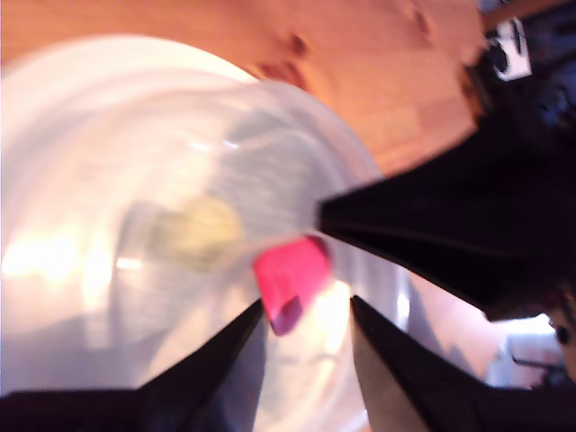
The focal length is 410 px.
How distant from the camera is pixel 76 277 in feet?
0.501

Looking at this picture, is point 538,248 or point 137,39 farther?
point 137,39

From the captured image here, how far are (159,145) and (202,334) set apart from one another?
0.088 meters

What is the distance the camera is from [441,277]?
0.555 feet

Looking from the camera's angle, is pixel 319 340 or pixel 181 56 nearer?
pixel 181 56

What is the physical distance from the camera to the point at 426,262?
0.168m

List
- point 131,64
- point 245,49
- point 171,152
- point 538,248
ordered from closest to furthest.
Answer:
point 538,248 < point 131,64 < point 171,152 < point 245,49

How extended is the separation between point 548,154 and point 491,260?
4.7 cm

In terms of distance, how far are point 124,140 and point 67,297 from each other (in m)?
0.065

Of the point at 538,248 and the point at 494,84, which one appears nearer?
the point at 538,248

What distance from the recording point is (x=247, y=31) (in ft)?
0.758

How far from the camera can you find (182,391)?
0.246 feet

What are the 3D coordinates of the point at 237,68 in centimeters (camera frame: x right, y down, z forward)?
(-3.0, -7.7, 20.1)

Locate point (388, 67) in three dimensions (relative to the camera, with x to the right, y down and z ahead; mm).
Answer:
(73, -128, 333)

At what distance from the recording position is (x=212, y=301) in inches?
7.72

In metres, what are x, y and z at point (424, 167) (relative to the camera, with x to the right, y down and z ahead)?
(0.049, -0.022, 0.159)

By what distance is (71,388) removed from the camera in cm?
14.9

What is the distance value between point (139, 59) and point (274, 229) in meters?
0.105

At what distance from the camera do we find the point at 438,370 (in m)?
0.086

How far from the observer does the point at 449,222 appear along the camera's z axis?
0.147 m

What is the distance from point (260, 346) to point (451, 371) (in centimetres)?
5.4

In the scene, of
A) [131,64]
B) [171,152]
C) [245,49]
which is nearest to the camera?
[131,64]

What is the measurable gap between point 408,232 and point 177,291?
4.08 inches
